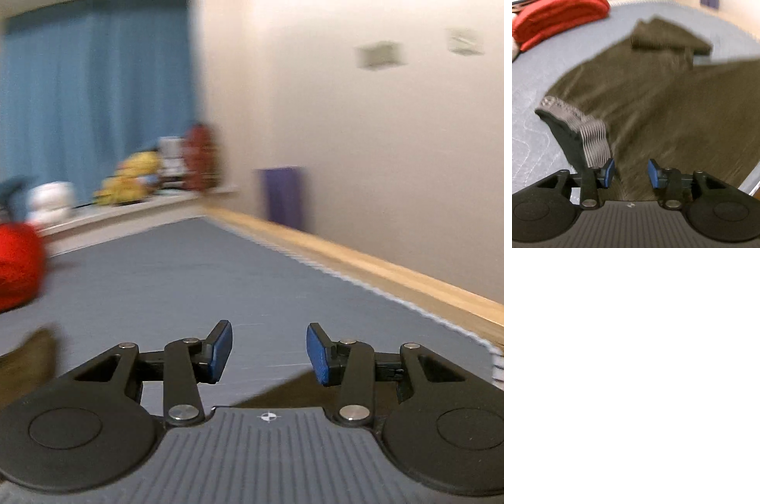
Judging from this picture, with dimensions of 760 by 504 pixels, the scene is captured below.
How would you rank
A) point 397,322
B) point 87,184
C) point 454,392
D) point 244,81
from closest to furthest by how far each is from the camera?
point 454,392, point 397,322, point 244,81, point 87,184

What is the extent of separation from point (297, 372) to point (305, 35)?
134.2 centimetres

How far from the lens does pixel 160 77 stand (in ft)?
5.857

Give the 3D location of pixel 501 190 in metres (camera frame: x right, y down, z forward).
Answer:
(0.691, -0.182, 0.578)

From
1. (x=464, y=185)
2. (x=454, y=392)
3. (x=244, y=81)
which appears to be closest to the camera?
(x=454, y=392)

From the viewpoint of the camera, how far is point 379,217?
1016mm

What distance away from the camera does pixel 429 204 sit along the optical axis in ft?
2.674

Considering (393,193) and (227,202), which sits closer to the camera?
(393,193)

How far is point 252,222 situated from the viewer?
1119 mm

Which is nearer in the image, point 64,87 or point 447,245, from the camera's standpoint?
point 447,245

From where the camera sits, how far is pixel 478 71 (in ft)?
1.705

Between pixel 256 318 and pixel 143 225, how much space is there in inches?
41.80

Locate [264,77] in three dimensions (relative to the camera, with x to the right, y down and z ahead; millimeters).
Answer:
(50, -944, 1378)

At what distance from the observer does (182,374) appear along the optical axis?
76 millimetres

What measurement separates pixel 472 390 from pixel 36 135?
7.600 ft

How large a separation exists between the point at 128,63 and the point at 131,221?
50.18 inches

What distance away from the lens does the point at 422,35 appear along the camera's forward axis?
618mm

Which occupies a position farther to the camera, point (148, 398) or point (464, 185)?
point (464, 185)

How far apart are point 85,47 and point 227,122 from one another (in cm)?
136.9

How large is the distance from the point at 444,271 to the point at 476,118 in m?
0.507

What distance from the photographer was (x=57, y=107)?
153.6cm

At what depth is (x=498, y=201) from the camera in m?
0.591

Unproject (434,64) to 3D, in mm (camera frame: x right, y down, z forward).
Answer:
(556, -601, 635)
